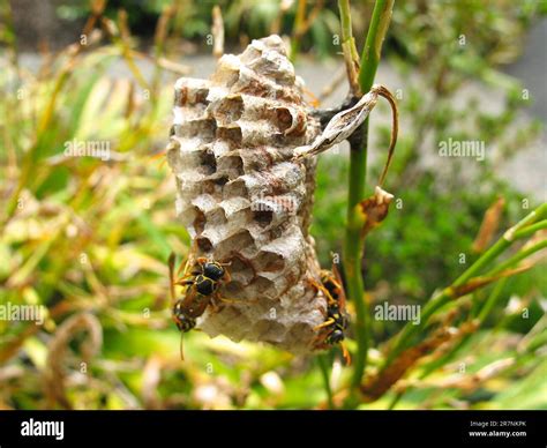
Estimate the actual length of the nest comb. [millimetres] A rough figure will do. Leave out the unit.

57

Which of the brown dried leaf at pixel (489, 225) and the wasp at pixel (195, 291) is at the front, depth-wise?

wasp

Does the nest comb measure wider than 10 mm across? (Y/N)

Y

